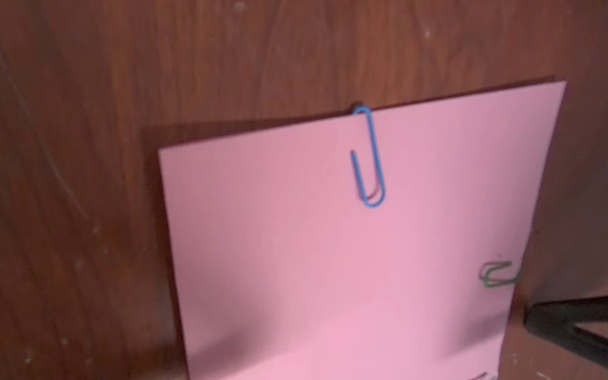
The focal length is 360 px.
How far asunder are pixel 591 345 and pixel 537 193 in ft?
0.211

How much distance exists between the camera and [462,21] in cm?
12.7

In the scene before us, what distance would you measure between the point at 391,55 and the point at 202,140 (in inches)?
2.34

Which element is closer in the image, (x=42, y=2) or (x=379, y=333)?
(x=42, y=2)

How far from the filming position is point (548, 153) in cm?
16.8

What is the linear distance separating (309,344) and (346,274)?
25mm

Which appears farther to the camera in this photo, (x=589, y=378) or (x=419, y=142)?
(x=589, y=378)

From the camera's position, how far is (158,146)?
7.9 cm

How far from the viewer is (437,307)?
0.152 m

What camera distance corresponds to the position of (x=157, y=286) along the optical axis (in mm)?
85

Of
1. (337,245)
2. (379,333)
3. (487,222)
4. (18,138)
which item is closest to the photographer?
(18,138)

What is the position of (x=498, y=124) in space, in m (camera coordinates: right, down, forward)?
(0.064, -0.019, 0.147)

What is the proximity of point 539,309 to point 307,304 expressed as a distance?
0.127 meters

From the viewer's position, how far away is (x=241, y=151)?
0.301 feet

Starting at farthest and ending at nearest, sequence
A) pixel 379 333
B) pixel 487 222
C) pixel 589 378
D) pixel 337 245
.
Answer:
pixel 589 378
pixel 487 222
pixel 379 333
pixel 337 245

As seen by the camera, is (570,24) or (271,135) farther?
(570,24)

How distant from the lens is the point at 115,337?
0.080m

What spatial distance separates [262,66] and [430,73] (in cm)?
5.7

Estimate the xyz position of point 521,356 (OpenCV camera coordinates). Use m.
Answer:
(0.104, 0.079, 0.199)

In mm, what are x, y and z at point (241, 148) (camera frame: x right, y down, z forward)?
(-16, -9, 92)

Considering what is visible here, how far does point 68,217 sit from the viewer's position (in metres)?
0.070

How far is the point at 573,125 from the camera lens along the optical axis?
0.173 meters

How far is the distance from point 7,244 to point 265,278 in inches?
2.63
